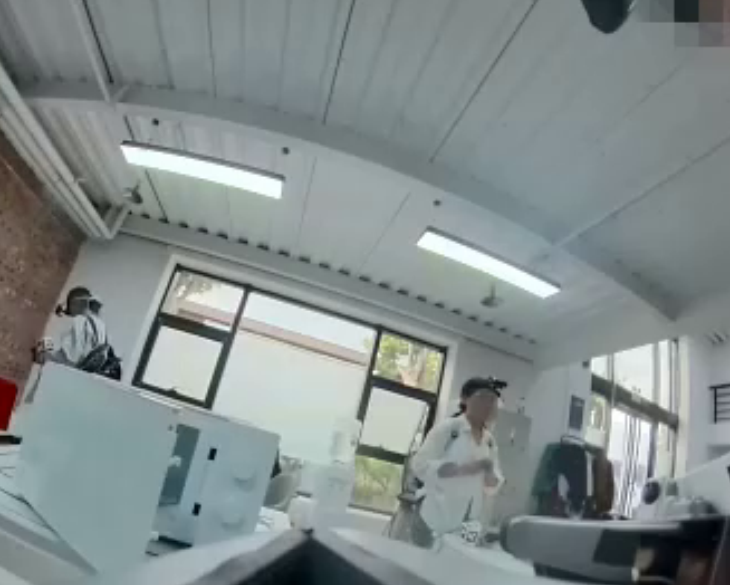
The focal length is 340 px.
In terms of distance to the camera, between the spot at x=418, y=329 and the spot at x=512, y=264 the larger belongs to the spot at x=418, y=329.
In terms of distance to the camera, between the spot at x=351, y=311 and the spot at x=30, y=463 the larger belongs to the spot at x=351, y=311.
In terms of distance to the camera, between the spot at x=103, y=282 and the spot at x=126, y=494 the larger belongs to the spot at x=103, y=282.
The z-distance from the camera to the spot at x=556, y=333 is 404 centimetres.
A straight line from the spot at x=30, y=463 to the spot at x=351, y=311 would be 367 centimetres long.
